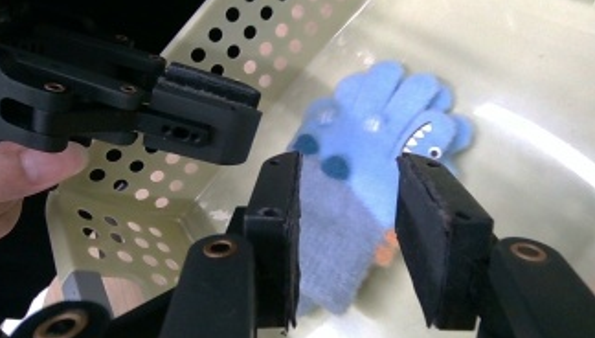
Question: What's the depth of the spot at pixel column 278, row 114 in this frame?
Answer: 27.4 centimetres

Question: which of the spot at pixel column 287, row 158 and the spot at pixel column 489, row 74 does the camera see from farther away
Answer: The spot at pixel column 489, row 74

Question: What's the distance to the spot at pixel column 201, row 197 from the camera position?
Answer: 28.1 centimetres

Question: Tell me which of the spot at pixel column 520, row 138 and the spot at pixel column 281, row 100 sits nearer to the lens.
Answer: The spot at pixel column 520, row 138

